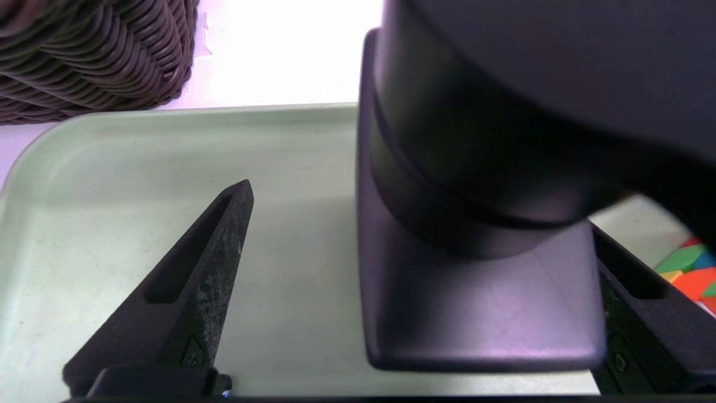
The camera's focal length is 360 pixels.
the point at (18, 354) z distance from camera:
14.4 cm
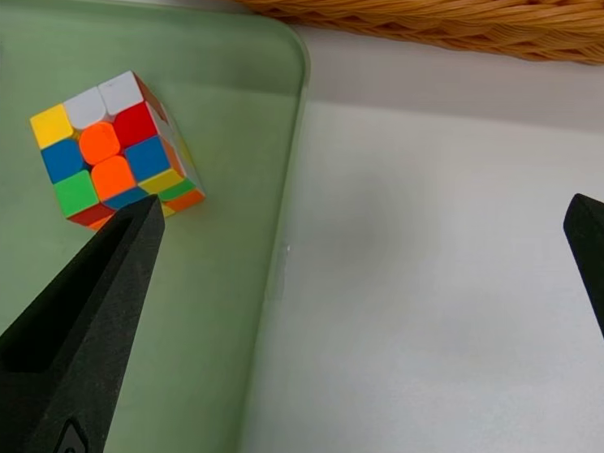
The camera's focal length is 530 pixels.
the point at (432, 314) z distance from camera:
27.3 cm
